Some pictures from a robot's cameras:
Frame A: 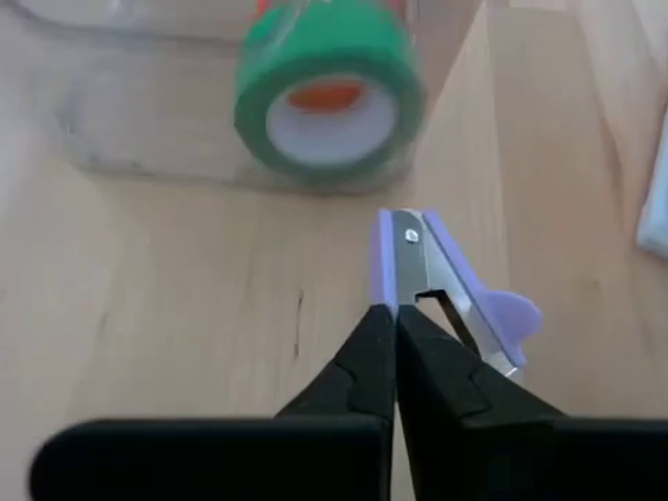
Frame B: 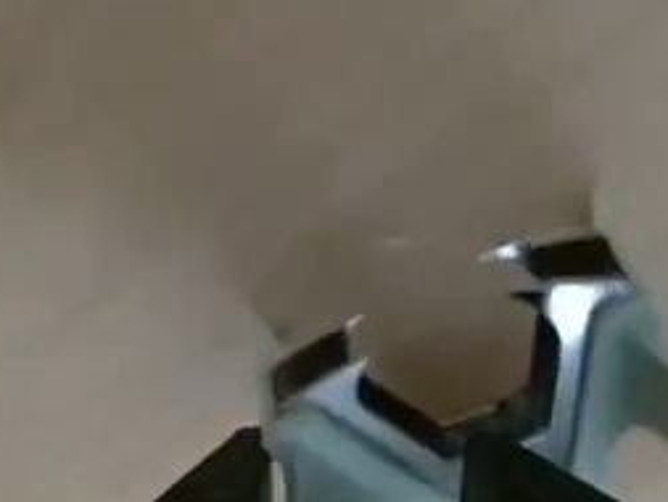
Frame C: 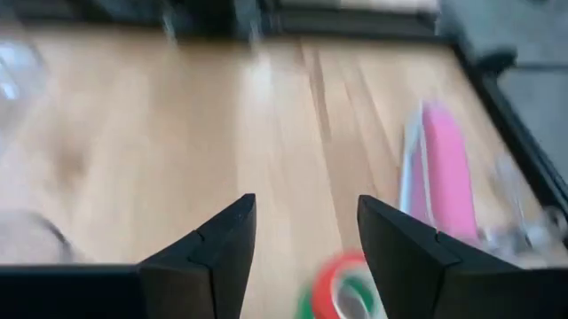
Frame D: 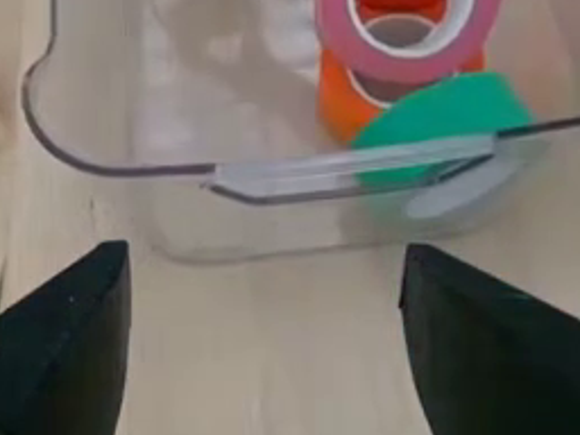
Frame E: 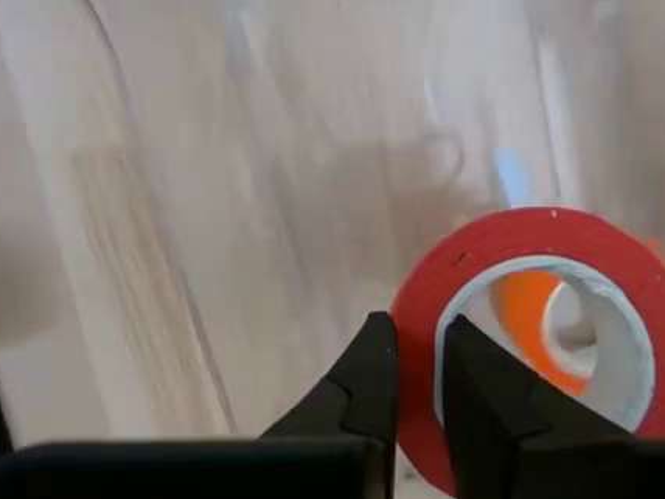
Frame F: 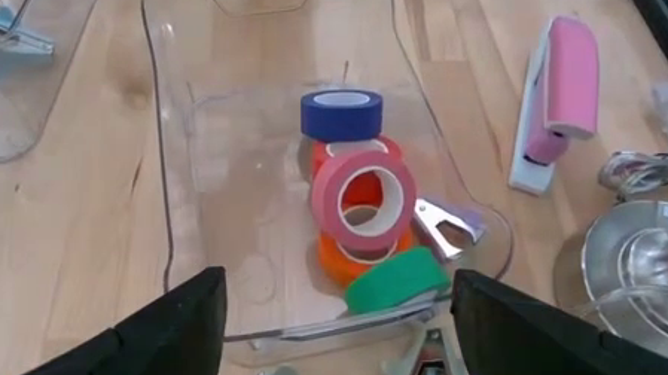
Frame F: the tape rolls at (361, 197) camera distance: 31.0 cm
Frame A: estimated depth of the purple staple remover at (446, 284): 12.1 cm
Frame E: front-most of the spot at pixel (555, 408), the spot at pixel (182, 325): The spot at pixel (555, 408)
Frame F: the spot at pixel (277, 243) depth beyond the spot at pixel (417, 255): 6.4 cm
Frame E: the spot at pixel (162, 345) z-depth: 22.2 cm
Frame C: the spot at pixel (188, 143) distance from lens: 29.7 cm
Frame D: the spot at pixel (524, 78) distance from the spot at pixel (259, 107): 10.9 cm
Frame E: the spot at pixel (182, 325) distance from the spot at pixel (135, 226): 4.6 cm
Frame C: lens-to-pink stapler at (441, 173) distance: 24.0 cm
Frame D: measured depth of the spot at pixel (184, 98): 30.7 cm
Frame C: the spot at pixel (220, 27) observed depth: 37.1 cm
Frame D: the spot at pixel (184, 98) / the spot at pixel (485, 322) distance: 24.0 cm
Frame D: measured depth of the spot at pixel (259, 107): 30.5 cm
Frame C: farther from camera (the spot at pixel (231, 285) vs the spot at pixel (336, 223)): The spot at pixel (336, 223)
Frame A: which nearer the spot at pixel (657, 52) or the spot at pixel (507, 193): The spot at pixel (507, 193)
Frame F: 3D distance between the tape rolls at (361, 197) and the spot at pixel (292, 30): 22.3 cm
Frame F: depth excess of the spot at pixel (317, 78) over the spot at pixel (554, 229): 6.1 cm
